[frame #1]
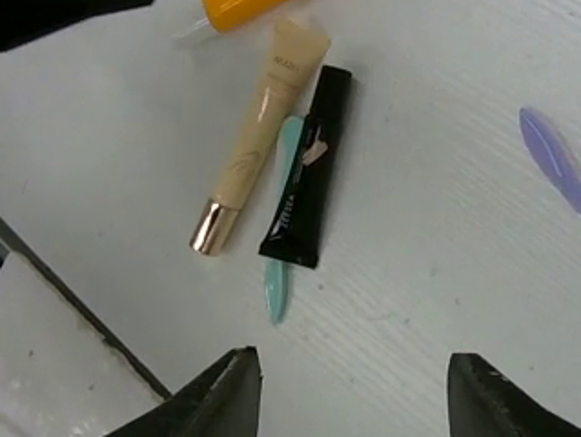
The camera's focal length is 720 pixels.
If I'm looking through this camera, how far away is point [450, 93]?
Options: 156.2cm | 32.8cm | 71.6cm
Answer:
32.8cm
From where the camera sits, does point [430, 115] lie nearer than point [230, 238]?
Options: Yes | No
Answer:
Yes
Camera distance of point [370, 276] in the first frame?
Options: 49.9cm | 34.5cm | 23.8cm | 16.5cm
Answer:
34.5cm
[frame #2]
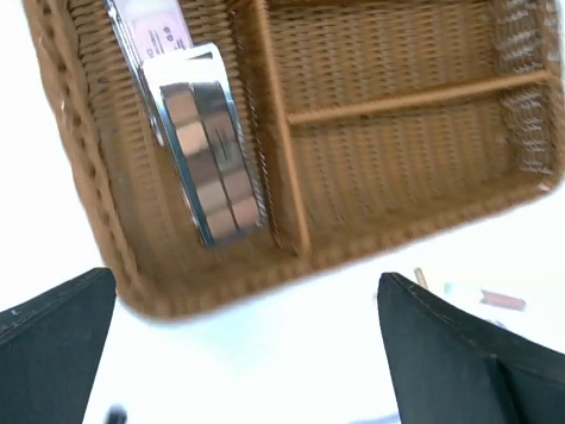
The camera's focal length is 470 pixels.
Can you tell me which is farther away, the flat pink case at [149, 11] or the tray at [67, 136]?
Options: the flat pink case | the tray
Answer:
the flat pink case
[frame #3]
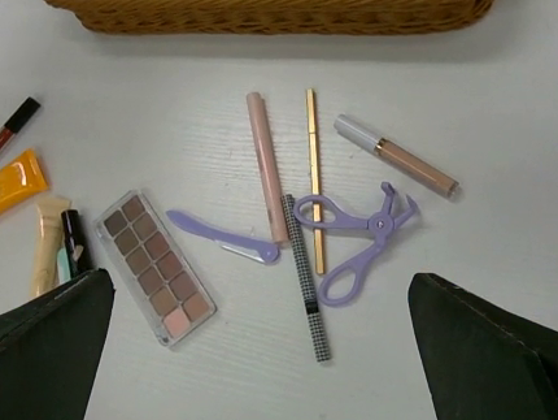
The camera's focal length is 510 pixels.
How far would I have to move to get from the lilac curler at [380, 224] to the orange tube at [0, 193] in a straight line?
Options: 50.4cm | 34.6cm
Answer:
34.6cm
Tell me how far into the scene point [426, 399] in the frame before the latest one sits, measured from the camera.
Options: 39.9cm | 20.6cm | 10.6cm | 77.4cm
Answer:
10.6cm
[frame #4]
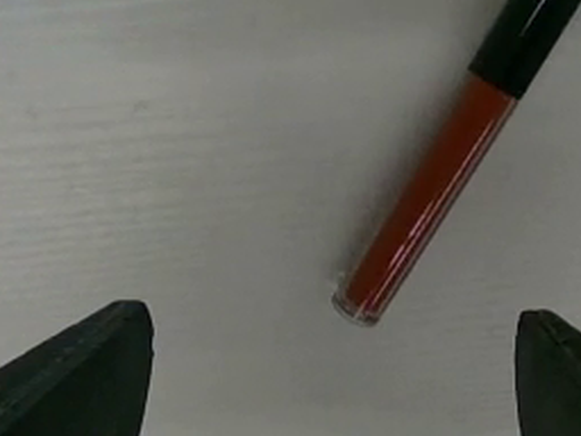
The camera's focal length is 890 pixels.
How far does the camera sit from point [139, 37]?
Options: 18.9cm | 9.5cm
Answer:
18.9cm
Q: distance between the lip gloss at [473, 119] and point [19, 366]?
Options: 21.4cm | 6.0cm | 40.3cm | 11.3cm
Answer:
11.3cm
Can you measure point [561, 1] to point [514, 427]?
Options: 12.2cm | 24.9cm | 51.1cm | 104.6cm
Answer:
12.2cm
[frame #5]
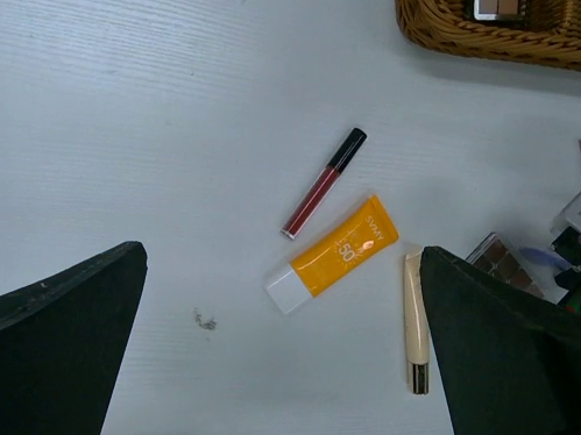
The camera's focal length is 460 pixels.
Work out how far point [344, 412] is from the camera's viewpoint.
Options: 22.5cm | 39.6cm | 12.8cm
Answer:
39.6cm
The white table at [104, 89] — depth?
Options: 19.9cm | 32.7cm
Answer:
32.7cm
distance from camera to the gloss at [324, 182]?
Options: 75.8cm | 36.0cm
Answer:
36.0cm
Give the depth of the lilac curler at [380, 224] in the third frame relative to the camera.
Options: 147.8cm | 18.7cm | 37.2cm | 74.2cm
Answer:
37.2cm
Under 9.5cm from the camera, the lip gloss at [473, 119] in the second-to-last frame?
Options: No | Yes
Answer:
No
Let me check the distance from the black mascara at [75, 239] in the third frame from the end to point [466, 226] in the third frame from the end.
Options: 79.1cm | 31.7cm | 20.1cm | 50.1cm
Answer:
31.7cm
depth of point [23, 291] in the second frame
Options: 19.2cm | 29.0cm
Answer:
29.0cm
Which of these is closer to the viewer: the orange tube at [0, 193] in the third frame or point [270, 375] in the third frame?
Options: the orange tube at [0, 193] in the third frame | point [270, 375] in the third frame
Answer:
point [270, 375] in the third frame
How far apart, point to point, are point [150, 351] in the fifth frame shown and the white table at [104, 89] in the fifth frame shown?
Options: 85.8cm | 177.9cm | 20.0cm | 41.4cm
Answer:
20.0cm
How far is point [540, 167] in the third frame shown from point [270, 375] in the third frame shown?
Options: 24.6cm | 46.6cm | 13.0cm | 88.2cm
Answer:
24.6cm
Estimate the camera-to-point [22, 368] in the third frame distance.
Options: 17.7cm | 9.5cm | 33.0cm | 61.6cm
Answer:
9.5cm
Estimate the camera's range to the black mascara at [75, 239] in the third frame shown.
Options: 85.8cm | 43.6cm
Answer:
43.6cm
